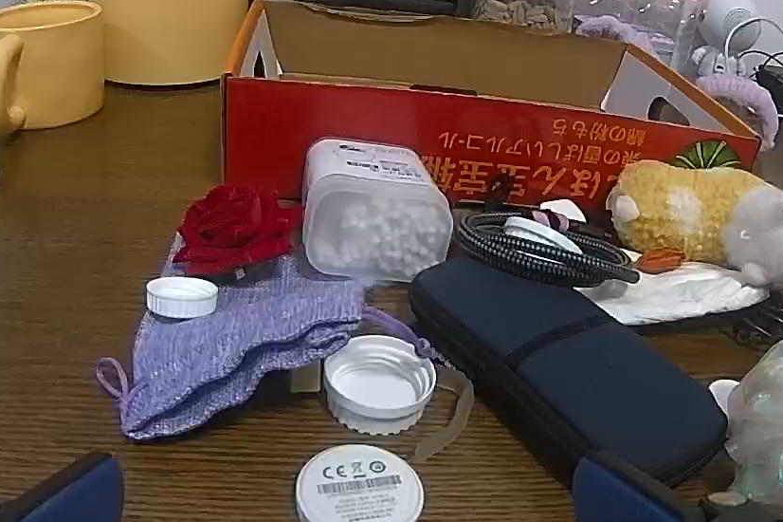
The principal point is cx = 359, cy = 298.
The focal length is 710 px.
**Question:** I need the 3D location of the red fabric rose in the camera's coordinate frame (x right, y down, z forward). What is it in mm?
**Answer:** (-49, -25, 305)

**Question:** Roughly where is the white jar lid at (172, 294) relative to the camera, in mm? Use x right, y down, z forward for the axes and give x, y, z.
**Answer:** (-72, 5, 284)

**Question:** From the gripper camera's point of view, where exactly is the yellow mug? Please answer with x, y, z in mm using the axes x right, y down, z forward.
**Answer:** (-215, -144, 447)

